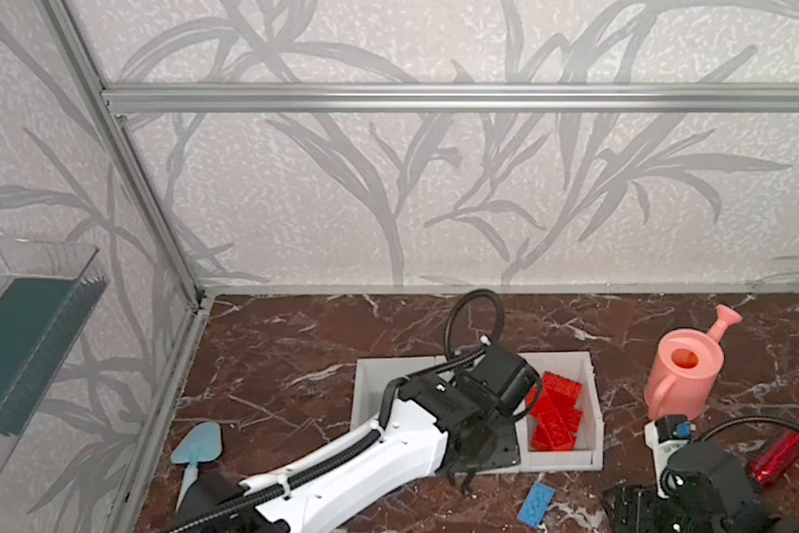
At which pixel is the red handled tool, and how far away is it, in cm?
(783, 453), 97.4 cm
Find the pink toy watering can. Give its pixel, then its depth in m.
(681, 380), 0.969 m
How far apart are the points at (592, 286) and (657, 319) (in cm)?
14.6
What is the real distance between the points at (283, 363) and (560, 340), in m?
0.478
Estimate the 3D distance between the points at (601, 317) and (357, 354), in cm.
44.1
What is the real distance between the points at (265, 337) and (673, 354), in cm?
68.9
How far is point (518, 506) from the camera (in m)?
0.953
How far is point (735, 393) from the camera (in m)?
1.090
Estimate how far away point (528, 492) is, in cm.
96.2
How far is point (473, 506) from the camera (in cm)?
95.8
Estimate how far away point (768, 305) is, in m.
1.215
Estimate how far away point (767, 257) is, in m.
1.229
